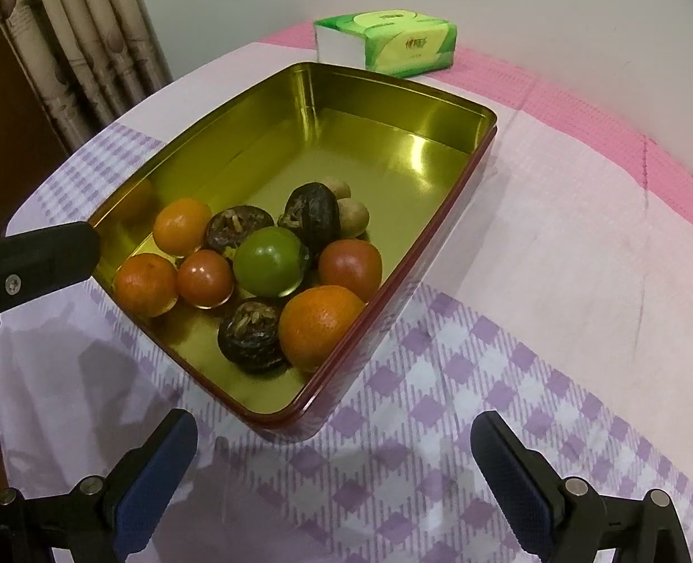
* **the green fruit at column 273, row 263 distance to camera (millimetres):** 158
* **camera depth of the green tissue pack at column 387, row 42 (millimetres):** 283
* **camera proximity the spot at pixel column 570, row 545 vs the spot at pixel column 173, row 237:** spot at pixel column 570, row 545
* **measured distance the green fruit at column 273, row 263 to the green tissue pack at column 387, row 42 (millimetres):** 274
